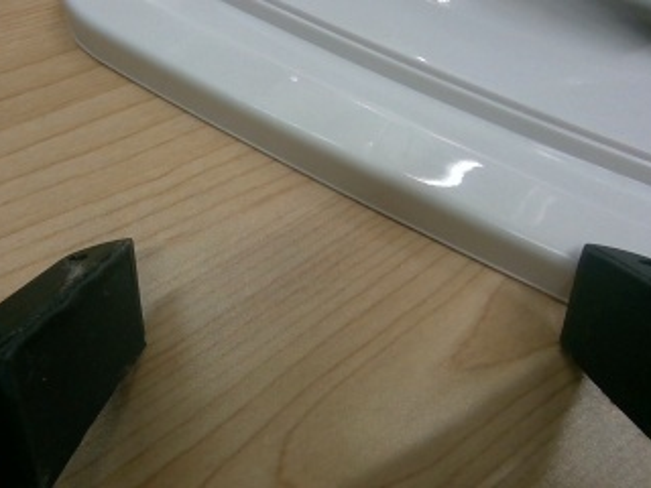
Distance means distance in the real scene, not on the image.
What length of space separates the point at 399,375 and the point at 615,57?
112 millimetres

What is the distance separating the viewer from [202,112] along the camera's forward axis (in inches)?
4.86

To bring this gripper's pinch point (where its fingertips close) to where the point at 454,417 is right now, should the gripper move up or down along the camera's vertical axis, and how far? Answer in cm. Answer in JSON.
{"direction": "down", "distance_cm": 2.9}

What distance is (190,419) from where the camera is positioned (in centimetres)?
9.2

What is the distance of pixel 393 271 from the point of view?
10.7 cm

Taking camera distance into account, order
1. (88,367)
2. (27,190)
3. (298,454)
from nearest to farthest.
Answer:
(88,367)
(298,454)
(27,190)

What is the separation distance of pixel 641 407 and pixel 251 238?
8.4 centimetres

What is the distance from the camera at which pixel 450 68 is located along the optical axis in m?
0.12

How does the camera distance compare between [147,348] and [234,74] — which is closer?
[147,348]

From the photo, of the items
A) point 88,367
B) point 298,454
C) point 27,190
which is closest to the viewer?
point 88,367

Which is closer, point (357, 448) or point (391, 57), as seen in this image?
point (357, 448)

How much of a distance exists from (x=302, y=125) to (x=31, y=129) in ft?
0.26

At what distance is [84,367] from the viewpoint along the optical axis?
0.07 metres

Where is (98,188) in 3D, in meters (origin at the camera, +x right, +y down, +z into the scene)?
(-0.060, -0.015, 0.115)

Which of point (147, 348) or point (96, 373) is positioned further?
point (147, 348)

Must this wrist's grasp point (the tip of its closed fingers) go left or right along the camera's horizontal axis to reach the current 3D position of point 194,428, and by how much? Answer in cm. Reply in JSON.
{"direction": "left", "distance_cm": 3.3}

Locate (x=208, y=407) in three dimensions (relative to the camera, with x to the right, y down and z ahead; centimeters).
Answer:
(-2.5, 3.5, 9.3)

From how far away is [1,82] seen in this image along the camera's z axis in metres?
0.13

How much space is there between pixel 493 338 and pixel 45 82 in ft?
0.47

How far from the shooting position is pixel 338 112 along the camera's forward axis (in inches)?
4.56

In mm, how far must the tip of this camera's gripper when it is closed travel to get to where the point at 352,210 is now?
16

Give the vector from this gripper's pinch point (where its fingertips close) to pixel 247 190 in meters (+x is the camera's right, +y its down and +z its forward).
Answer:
(-0.027, -0.022, 0.002)

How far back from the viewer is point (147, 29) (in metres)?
0.13

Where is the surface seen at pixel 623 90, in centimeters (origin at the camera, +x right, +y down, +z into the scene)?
(8.1, -4.2, 12.2)

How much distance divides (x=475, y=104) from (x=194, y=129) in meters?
0.08

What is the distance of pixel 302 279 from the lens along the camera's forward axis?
0.11 meters
